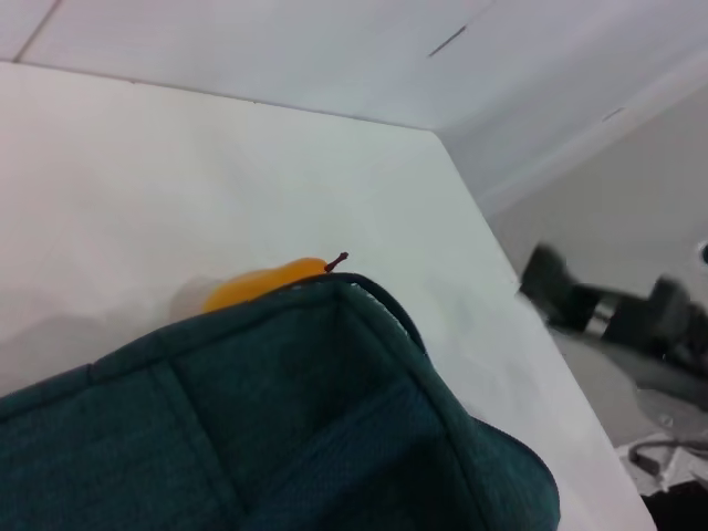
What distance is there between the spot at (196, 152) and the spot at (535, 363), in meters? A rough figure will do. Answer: 0.49 meters.
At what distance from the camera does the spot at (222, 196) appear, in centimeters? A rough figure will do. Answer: 50 centimeters.
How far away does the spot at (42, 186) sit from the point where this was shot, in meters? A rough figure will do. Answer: 0.38 meters.
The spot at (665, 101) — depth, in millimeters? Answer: 1287 millimeters.
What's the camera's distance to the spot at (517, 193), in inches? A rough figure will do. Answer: 57 inches.
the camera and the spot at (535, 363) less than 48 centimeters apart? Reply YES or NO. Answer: NO.
